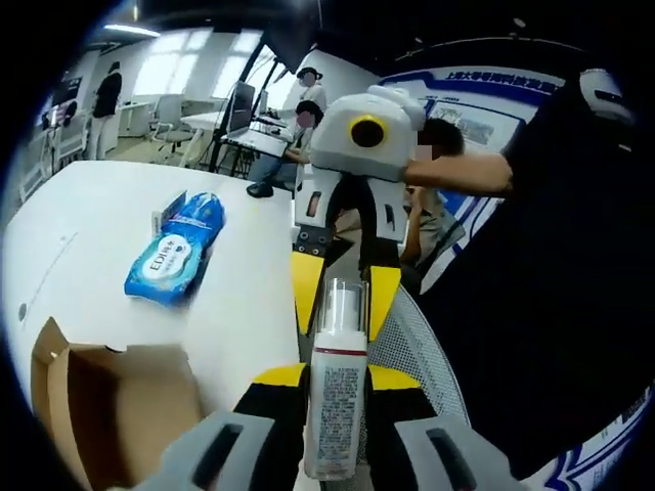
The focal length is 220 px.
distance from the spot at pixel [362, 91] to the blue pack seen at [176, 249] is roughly 4.10 m
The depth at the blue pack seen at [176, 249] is 0.29 m.
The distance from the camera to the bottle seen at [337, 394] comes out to 0.09 m.
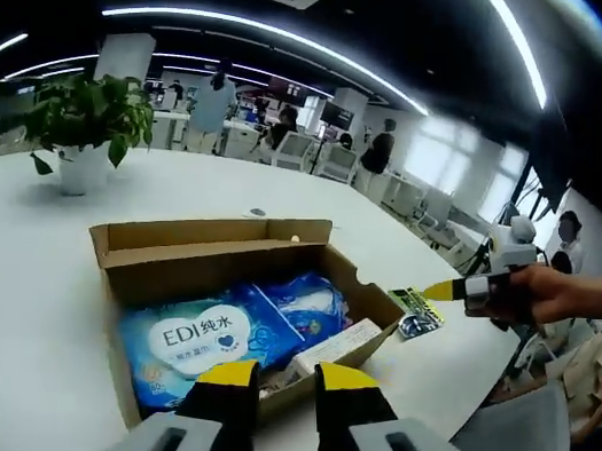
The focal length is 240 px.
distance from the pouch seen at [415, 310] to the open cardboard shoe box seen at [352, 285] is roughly 0.21 m
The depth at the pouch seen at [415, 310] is 0.43 m.
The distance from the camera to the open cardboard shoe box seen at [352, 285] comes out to 0.31 m.
